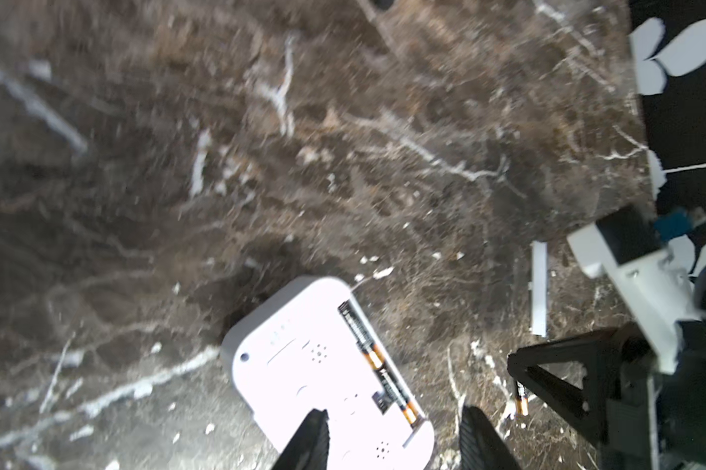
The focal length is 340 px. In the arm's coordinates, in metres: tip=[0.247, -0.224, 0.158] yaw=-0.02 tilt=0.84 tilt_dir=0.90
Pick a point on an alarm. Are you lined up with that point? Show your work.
Alarm: at (313, 371)
Spot straight below the gripper: (283, 362)
Gap right in the image ≈ 0.016 m
Gap up in the image ≈ -0.007 m
Image right, in the arm's axes = (cos(yaw), sin(yaw)) = (cos(-0.02), sin(-0.02)) = (1.000, -0.020)
Image up, in the arm's axes = (-sin(yaw), cos(yaw)) = (0.020, 1.000)
Move = gap right × image right + gap up × image up = 0.016 × (1.000, -0.020) + (-0.007) × (0.020, 1.000) = (0.016, -0.007) m
Target = tip + move = (0.247, -0.224) + (0.016, -0.007) = (0.263, -0.231) m
Length of the move = √(0.016² + (-0.007)²) = 0.017 m
Lined up (within 0.02 m)? 0.017 < 0.02, so yes
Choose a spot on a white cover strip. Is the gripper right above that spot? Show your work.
White cover strip: at (538, 288)
Spot straight below the gripper: (283, 362)
Gap right in the image ≈ 0.290 m
Gap up in the image ≈ 0.037 m
Image right, in the arm's axes = (cos(yaw), sin(yaw)) = (cos(-0.02), sin(-0.02)) = (1.000, -0.020)
Image up, in the arm's axes = (-sin(yaw), cos(yaw)) = (0.020, 1.000)
Move = gap right × image right + gap up × image up = 0.290 × (1.000, -0.020) + 0.037 × (0.020, 1.000) = (0.291, 0.031) m
Target = tip + move = (0.247, -0.224) + (0.291, 0.031) = (0.538, -0.193) m
Length of the move = √(0.291² + 0.031²) = 0.293 m
Lined up (within 0.02 m)? 0.293 ≥ 0.02, so no
